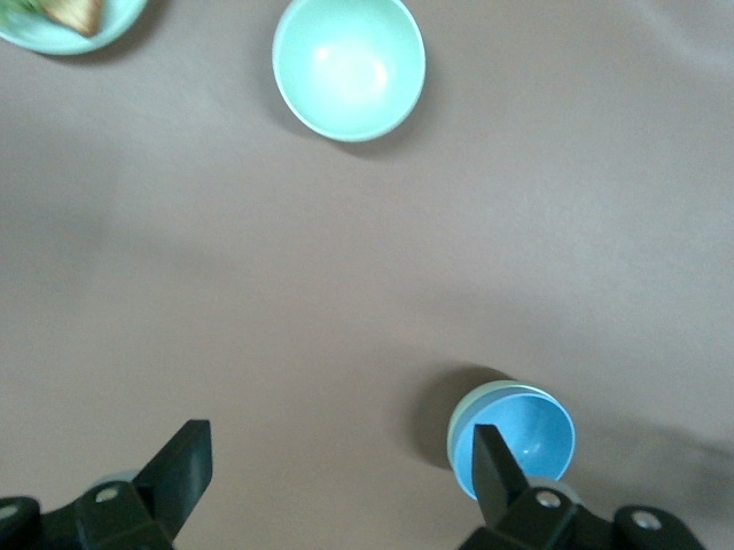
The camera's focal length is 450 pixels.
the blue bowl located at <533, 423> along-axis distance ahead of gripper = 323 mm
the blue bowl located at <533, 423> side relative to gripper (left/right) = right
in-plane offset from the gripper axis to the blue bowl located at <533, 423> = right: 193 mm; down: 128 mm
